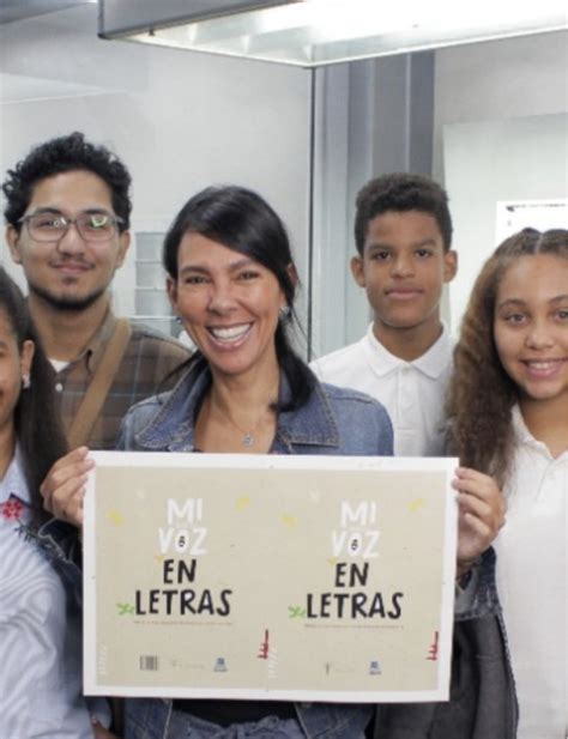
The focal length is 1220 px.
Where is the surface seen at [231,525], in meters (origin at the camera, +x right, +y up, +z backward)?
(-0.07, -0.20, -1.61)

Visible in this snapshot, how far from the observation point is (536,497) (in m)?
1.69

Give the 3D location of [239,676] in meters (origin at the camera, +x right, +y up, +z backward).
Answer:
(-0.06, -0.40, -1.58)

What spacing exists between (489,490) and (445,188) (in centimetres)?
108

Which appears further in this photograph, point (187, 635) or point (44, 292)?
point (44, 292)

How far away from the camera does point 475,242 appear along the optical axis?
239 centimetres

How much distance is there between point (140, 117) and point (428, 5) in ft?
2.59

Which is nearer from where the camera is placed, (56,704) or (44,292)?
(56,704)

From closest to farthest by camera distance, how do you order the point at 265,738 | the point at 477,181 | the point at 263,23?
the point at 265,738
the point at 263,23
the point at 477,181

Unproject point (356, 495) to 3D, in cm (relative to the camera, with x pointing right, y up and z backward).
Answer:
(9, -16, -159)

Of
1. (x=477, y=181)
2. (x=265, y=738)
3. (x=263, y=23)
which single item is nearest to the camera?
(x=265, y=738)

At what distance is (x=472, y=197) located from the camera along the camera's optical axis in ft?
8.16

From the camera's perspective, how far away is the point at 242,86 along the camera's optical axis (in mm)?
2619

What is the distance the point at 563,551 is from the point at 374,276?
0.72 m

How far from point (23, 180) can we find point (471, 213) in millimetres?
876

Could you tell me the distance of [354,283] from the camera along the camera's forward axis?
2.66 metres

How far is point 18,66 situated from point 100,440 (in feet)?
2.71

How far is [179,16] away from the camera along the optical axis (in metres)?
2.04

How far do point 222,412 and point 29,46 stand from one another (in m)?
1.13

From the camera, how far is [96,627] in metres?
1.59

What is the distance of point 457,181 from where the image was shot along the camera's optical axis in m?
2.52

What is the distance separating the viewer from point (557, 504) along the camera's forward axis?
167cm

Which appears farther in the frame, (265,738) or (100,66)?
(100,66)
